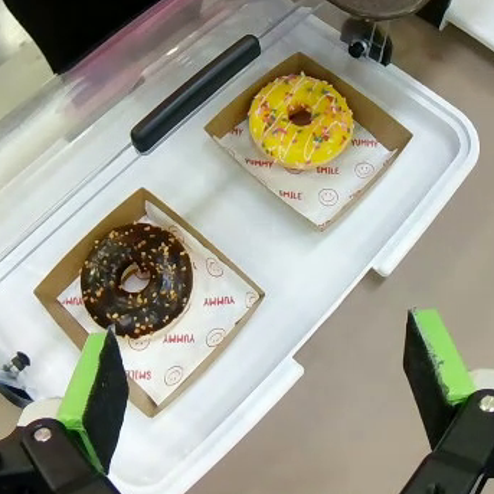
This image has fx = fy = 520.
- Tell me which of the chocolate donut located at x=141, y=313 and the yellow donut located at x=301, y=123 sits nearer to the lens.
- the chocolate donut
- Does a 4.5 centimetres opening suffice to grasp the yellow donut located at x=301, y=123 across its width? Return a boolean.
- false
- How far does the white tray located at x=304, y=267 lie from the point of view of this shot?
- 43.1 centimetres
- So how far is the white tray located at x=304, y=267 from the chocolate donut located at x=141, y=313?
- 14.0 centimetres
